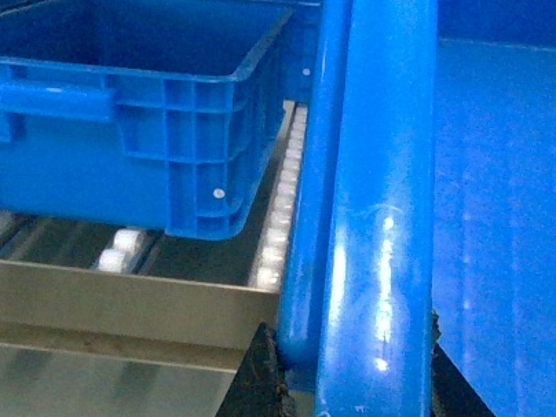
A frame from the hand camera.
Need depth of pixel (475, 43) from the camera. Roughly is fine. Roughly 29 centimetres
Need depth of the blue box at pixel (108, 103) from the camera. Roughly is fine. Roughly 46 centimetres
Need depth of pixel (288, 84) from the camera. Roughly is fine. Roughly 89 centimetres
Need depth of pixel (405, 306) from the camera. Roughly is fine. Roughly 8 centimetres
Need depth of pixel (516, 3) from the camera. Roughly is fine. Roughly 28 centimetres
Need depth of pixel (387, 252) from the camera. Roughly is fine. Roughly 8 centimetres
